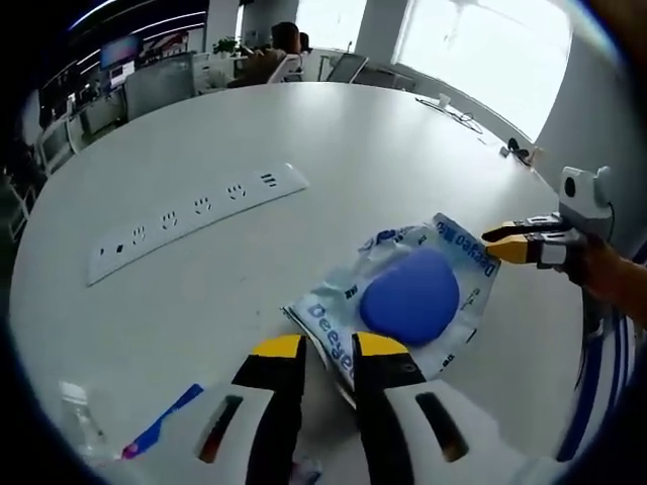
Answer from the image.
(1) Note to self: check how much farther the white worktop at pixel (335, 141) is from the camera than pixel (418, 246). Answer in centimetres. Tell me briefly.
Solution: Estimated 13.1 centimeters.
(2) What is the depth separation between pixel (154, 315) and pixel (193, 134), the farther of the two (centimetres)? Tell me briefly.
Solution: by 18.0 centimeters
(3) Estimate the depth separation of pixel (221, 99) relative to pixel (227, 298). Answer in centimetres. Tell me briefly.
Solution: 30.1 centimeters behind.
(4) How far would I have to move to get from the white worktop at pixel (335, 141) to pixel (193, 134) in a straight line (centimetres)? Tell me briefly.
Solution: Somewhere around 27.0 centimeters.
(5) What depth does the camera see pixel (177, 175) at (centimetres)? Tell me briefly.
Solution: Maybe 23.1 centimeters.
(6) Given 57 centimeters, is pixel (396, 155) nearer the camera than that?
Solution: yes
